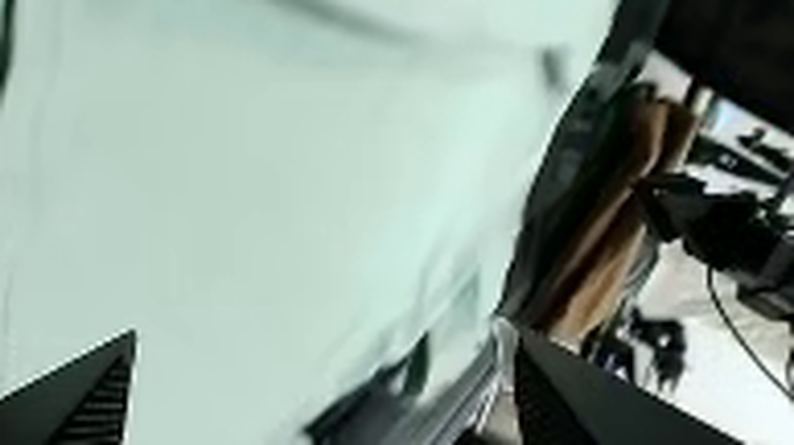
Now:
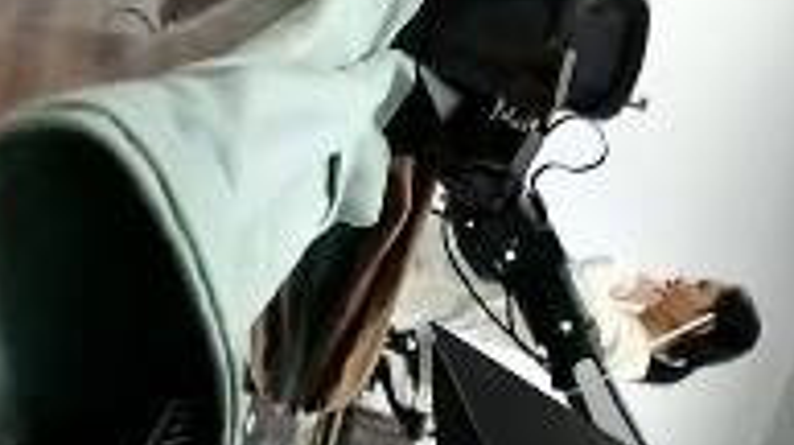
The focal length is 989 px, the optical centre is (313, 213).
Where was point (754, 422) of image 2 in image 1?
out of view
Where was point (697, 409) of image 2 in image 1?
out of view
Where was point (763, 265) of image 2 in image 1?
out of view
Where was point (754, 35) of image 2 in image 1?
out of view
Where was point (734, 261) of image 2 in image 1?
out of view
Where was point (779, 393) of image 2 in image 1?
out of view
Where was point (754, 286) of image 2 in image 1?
out of view
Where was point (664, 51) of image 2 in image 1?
out of view
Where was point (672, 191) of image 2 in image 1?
out of view
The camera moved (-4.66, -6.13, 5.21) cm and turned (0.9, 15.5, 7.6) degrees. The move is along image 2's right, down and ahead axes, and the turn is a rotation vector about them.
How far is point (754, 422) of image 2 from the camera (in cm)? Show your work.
Same point in image 1: out of view, so can't triangulate
Estimated depth ~ 538.7 cm
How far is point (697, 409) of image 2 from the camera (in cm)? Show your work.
Same point in image 1: out of view, so can't triangulate
Estimated depth ~ 539.3 cm
